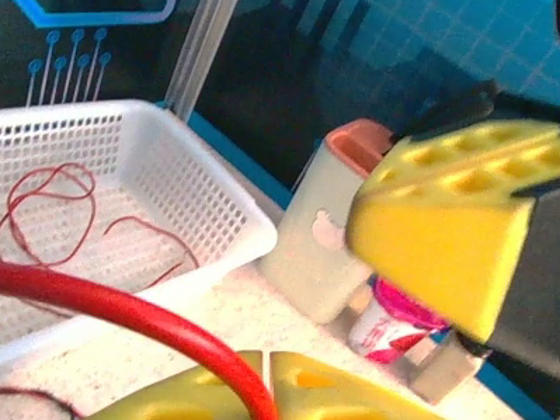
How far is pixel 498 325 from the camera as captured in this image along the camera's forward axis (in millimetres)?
126

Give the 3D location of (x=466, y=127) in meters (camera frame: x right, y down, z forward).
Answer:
(0.055, -0.024, 0.161)

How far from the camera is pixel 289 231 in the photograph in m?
0.641

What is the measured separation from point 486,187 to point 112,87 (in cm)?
75.6

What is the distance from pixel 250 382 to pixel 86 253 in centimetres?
55.6

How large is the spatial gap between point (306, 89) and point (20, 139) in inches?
16.11

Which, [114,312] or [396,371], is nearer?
[114,312]

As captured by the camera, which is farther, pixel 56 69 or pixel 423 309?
pixel 56 69

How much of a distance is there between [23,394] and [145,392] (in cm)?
44.2

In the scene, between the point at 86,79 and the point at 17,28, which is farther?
the point at 86,79

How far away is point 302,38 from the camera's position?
780mm

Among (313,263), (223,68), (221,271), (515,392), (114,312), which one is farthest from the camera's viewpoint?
(223,68)

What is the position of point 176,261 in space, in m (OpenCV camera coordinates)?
(-0.120, 0.060, 0.632)

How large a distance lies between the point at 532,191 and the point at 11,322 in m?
0.487

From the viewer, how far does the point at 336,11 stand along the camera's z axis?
73.9cm

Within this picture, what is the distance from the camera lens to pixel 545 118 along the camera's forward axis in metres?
0.168

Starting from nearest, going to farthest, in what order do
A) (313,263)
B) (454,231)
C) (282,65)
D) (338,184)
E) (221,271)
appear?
1. (454,231)
2. (221,271)
3. (338,184)
4. (313,263)
5. (282,65)

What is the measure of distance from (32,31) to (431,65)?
1.612 feet

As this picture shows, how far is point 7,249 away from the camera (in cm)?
54.3

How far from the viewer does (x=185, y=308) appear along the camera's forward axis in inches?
23.48

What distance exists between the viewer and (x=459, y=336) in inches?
23.88

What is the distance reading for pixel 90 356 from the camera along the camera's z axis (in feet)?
1.665

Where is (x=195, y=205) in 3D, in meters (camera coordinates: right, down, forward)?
(-0.099, -0.005, 0.641)
